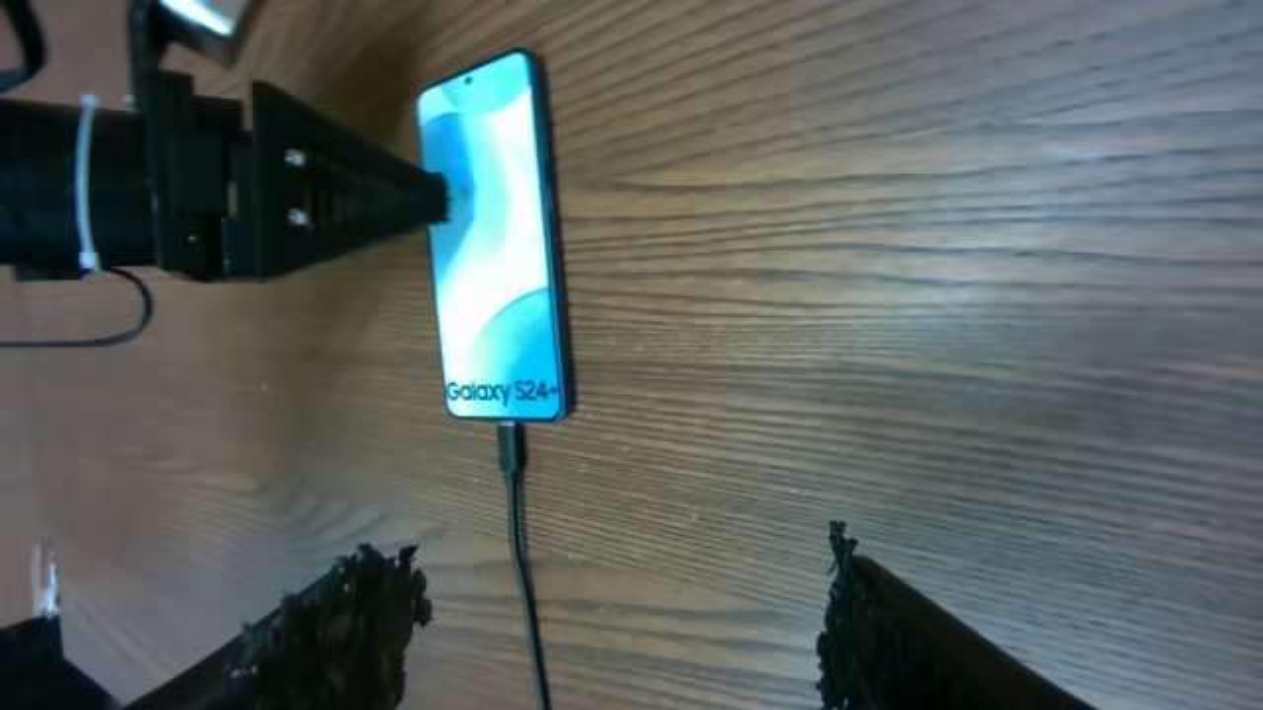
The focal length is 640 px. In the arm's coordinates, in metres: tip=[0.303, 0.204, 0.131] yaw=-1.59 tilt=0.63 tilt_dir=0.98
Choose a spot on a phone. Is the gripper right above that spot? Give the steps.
Phone: at (484, 107)
Spot straight below the gripper: (850, 419)
Error right in the picture ≈ -0.156 m
Error up in the picture ≈ 0.120 m
Picture right, in the arm's axes = (cos(yaw), sin(yaw)) = (cos(-1.59), sin(-1.59)) = (-0.019, -1.000)
Picture up, in the arm's axes = (-sin(yaw), cos(yaw)) = (1.000, -0.019)
Move = error right * picture right + error up * picture up = -0.156 * (-0.019, -1.000) + 0.120 * (1.000, -0.019) = (0.123, 0.154) m
Target = tip + move = (0.303, 0.204) + (0.123, 0.154) = (0.426, 0.358) m
Distance to move = sqrt(0.123^2 + 0.154^2) = 0.197 m
Lined up (within 0.02 m)? 0.197 >= 0.02, so no
